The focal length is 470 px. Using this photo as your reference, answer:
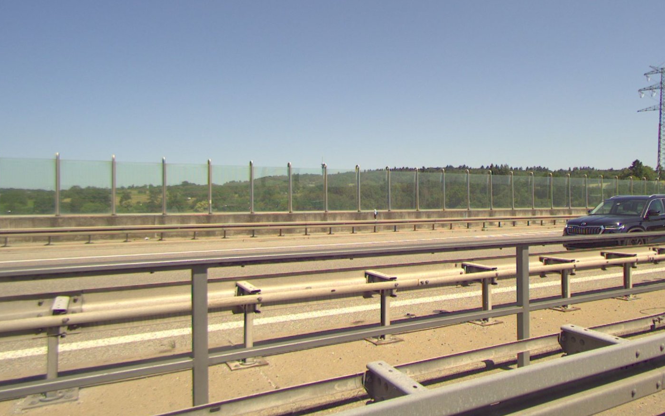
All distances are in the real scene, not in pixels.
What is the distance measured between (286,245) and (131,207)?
892cm

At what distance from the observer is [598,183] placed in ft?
116

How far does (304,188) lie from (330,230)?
35.1 metres

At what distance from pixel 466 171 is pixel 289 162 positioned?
12.0 metres

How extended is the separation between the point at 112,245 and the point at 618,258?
17.3 m

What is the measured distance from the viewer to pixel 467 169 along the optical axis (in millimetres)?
29615

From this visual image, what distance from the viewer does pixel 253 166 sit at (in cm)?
2373

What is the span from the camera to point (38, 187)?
20224 mm

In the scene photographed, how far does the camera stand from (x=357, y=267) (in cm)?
1039

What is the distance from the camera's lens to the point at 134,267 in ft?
36.9

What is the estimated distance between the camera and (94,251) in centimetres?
1563

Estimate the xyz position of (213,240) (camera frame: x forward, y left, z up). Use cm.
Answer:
(2010, 489, -129)

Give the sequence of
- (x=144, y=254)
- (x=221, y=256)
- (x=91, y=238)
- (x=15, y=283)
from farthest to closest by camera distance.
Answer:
(x=91, y=238)
(x=144, y=254)
(x=221, y=256)
(x=15, y=283)

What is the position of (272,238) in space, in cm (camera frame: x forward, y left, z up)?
(2110, 258, -127)

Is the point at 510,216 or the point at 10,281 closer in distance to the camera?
the point at 10,281

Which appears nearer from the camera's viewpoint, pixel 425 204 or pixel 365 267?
pixel 365 267

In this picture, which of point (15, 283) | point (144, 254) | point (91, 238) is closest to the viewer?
point (15, 283)

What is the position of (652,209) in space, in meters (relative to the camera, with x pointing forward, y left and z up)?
(12.44, -9.10, -0.05)

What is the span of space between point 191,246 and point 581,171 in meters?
30.3

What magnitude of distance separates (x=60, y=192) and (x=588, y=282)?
2023 cm

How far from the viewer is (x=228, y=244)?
17.8 metres

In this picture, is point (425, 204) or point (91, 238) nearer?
point (91, 238)

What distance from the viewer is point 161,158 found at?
22.1 metres
